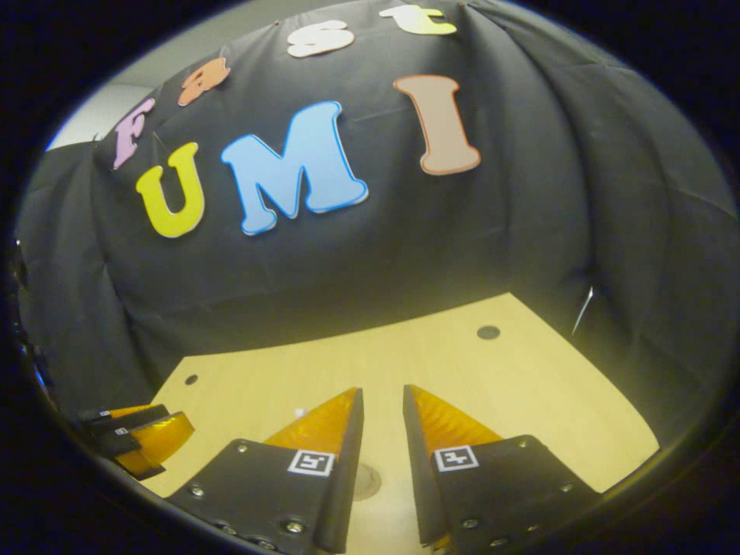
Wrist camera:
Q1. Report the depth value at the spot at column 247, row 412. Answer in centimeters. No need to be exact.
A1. around 44 cm

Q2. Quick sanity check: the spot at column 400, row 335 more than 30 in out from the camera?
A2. no

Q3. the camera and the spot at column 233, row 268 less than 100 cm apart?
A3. yes

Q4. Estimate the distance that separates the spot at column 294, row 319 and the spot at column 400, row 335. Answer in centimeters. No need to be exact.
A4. around 28 cm

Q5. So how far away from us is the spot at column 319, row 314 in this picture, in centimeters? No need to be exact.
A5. around 63 cm

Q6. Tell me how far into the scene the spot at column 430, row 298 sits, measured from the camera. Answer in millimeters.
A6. around 592 mm

